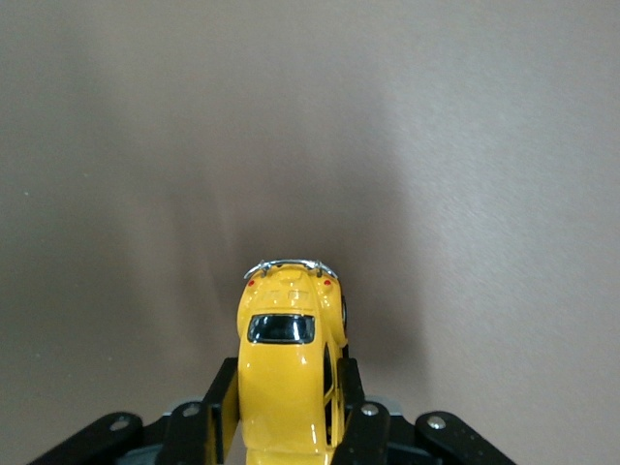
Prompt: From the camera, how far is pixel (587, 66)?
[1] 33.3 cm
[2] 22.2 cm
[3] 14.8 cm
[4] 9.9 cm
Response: [3] 14.8 cm

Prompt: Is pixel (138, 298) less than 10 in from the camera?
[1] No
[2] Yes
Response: [2] Yes

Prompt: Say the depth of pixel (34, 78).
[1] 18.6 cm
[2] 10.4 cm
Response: [1] 18.6 cm

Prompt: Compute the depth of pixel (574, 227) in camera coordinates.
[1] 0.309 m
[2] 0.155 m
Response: [2] 0.155 m

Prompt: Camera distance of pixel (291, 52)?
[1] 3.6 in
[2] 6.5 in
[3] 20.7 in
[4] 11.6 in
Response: [2] 6.5 in

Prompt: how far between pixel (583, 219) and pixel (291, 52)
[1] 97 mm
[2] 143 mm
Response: [2] 143 mm

